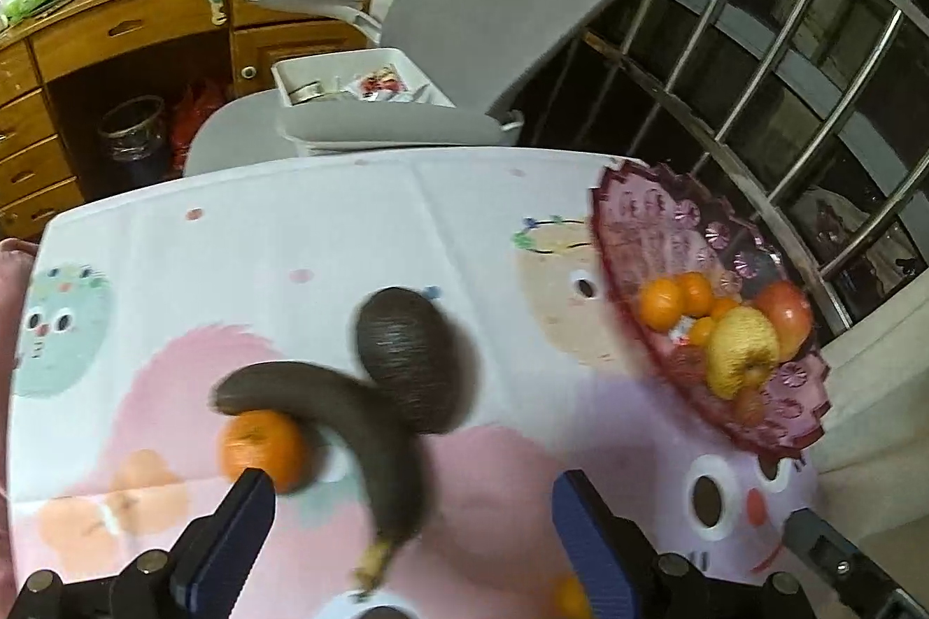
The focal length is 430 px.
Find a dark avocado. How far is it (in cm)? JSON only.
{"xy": [404, 341], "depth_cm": 21.7}
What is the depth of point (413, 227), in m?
0.320
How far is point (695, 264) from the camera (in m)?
0.342
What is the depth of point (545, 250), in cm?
33.3
